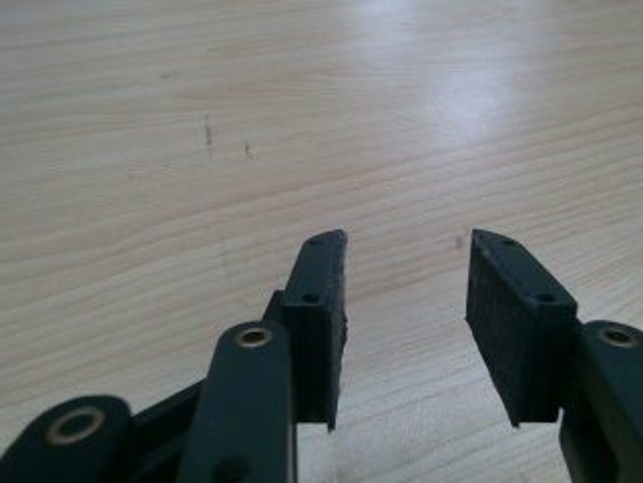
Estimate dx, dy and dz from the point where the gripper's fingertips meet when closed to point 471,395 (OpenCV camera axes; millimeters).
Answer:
(37, 51, 49)

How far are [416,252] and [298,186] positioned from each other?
2.91 inches

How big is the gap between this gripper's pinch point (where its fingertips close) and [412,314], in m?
0.078

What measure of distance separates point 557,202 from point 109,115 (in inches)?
10.58

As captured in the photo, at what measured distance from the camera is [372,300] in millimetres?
190

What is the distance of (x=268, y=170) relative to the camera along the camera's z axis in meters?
0.245

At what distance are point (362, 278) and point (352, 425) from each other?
2.52 inches

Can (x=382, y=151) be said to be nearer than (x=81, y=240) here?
No

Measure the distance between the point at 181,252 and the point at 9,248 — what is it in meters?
0.081

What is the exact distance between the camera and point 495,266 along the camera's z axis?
0.084 metres

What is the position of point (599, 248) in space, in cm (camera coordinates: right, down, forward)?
(13.6, 0.3, 20.0)

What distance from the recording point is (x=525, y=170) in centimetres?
23.6

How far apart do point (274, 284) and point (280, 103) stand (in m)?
0.137

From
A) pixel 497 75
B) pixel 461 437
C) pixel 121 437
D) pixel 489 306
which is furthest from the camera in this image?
pixel 497 75

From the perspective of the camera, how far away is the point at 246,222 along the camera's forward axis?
0.728 feet

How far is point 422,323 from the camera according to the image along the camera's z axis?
182mm

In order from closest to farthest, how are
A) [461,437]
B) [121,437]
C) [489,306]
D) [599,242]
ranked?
[121,437]
[489,306]
[461,437]
[599,242]

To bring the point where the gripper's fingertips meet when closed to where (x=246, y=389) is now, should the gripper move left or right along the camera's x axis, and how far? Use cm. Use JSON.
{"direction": "left", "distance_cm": 3.1}

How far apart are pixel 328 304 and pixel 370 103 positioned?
0.746 feet

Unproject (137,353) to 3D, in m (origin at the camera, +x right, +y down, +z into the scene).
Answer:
(-0.073, 0.045, 0.181)

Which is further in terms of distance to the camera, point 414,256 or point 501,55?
point 501,55

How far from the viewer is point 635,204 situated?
0.216m

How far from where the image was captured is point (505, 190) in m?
0.227

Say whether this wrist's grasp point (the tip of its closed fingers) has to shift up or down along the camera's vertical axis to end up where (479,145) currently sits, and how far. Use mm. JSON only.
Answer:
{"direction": "up", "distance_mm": 64}

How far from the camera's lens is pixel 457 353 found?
0.172 metres

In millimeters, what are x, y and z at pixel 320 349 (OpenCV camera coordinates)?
(0, 19, 78)

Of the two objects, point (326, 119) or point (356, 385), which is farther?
point (326, 119)
